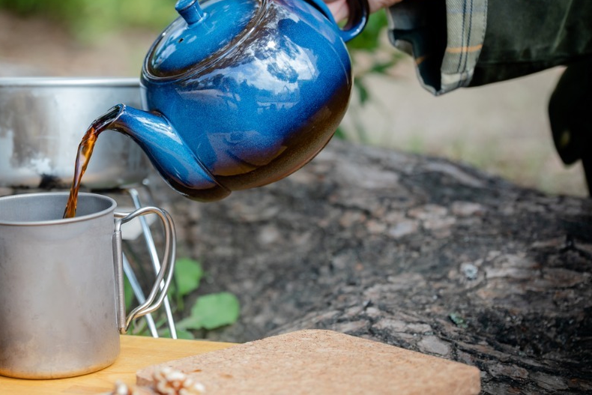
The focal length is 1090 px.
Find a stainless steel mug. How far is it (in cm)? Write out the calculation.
Position in the image: (55, 282)
Edge pixels: (17, 376), (93, 195)
Apparent span = sqrt((93 - 17)**2 + (376 - 195)**2) = 196 px
Physical span ~ 10.7 cm
Depth = focal length * physical span / apparent span = 1090 * 10.7 / 196 = 59.5 cm
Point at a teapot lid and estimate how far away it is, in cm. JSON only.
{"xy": [204, 30], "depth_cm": 64.0}
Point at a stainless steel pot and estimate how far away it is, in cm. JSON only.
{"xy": [49, 133], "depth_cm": 73.1}
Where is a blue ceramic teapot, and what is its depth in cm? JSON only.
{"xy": [243, 84], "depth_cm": 61.7}
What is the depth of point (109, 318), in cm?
60.7
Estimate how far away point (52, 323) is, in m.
0.588
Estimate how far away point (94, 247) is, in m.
0.593
